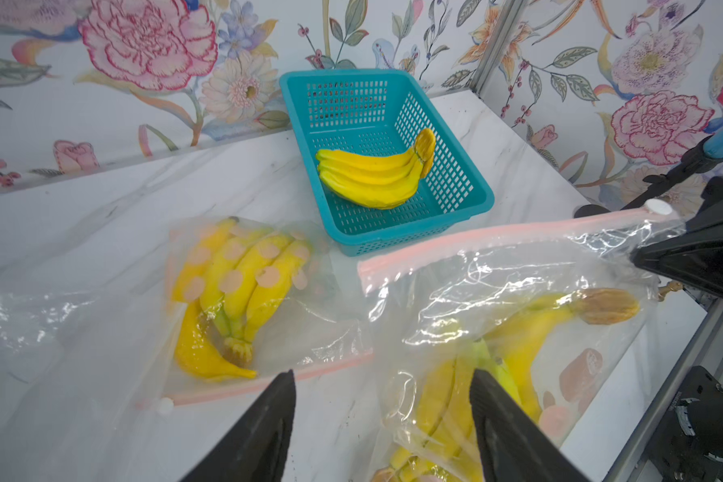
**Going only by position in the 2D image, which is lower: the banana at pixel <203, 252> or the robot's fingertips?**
The robot's fingertips are lower in the 2D image.

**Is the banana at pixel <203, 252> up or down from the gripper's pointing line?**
It's down.

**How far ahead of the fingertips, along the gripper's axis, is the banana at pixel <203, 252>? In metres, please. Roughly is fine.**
Looks like 0.21 m.

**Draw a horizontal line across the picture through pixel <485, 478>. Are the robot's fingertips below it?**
No.

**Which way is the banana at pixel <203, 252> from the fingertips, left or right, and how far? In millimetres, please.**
That's 209 mm left.

